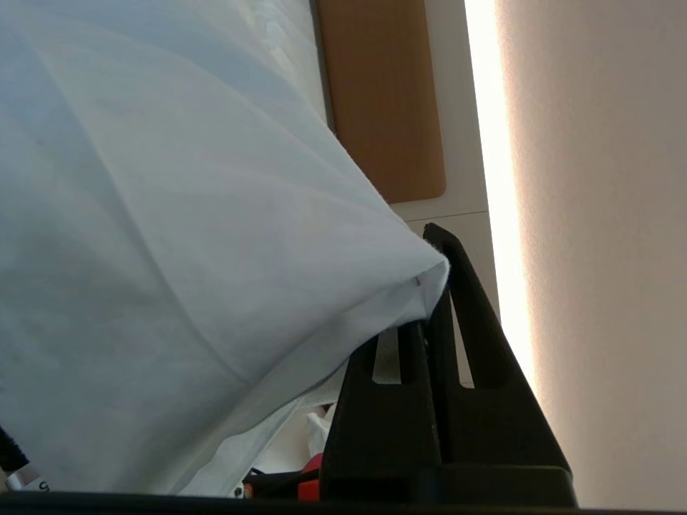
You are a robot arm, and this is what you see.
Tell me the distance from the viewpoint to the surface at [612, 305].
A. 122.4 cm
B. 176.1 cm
A. 122.4 cm
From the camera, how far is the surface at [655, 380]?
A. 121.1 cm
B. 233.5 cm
A. 121.1 cm
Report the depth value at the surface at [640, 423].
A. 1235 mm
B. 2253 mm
A. 1235 mm
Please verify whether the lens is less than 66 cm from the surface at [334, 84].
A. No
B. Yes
A. No
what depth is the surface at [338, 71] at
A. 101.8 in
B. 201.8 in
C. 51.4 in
C. 51.4 in
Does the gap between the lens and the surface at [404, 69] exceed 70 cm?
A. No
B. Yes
B. Yes
